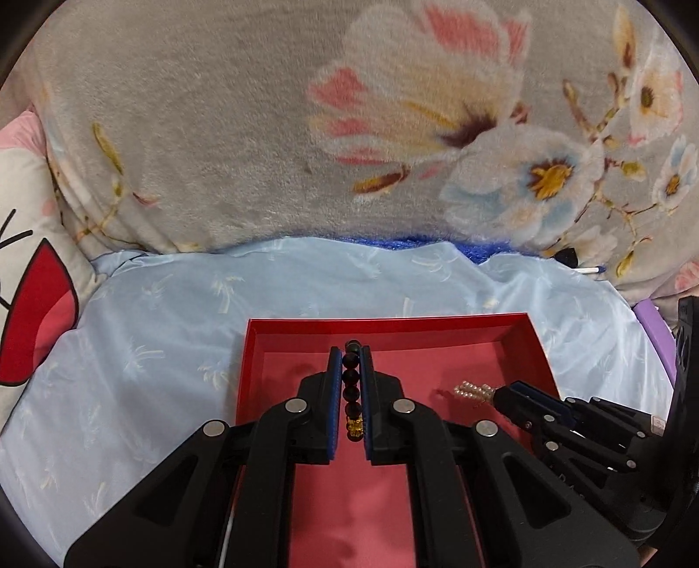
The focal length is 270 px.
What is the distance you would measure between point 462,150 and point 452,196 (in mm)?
58

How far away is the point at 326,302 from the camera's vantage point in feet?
0.823

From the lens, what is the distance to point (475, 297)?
0.840 ft

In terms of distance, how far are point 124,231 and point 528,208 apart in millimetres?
519

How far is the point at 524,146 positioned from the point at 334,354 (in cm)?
25.7

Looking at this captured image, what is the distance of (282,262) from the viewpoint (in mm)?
284

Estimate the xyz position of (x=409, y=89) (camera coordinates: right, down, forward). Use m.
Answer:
(0.046, -0.152, 0.167)

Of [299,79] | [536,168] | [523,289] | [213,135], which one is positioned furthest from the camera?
[523,289]

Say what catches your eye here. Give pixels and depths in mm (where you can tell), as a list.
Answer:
- shallow red box (385, 328): 204 mm
- cartoon pillow (31, 306)
- pearl bracelet (474, 390)

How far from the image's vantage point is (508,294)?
25.8 centimetres

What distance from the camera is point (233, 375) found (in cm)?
20.1

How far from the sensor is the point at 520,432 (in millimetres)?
175

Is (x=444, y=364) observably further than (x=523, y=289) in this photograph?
No

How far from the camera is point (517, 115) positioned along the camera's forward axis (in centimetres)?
17.2

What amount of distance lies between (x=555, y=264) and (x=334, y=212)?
33.4 centimetres

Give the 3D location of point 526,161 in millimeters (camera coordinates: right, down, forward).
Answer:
(181, -126, 212)

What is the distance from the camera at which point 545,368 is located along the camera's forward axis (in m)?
0.177

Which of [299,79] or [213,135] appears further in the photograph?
[213,135]
